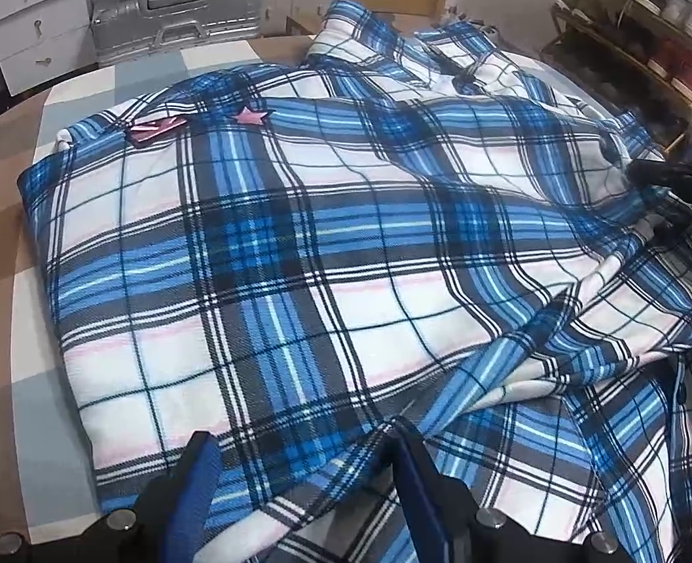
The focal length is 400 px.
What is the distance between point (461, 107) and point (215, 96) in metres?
0.168

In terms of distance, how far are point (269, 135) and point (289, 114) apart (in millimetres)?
30

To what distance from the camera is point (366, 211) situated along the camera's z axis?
0.183 m

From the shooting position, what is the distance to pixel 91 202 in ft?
0.566

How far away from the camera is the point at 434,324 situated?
6.27 inches

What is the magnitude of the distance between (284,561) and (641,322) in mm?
202

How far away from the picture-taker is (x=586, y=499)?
12.5 cm

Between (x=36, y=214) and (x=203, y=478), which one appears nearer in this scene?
(x=203, y=478)

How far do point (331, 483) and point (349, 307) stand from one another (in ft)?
0.232

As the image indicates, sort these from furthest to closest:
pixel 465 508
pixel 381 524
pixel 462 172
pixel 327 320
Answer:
pixel 462 172 > pixel 327 320 > pixel 381 524 > pixel 465 508

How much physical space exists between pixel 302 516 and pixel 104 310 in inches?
4.35

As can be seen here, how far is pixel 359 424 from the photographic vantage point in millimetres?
130

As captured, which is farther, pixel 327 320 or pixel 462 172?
pixel 462 172

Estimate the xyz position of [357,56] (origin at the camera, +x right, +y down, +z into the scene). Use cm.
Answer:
(1.3, -19.5, 31.0)

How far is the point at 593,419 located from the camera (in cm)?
14.9

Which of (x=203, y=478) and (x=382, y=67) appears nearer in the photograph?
(x=203, y=478)

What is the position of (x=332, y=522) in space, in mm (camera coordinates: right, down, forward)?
(-3, 76, 112)

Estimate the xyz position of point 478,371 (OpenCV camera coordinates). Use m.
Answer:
(0.049, 0.032, 0.140)

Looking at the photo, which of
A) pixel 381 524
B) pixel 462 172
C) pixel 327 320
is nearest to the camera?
pixel 381 524

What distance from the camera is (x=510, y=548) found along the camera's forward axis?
58 mm

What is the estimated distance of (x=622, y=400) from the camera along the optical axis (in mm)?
151

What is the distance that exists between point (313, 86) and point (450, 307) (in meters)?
0.195

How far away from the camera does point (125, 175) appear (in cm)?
18.5
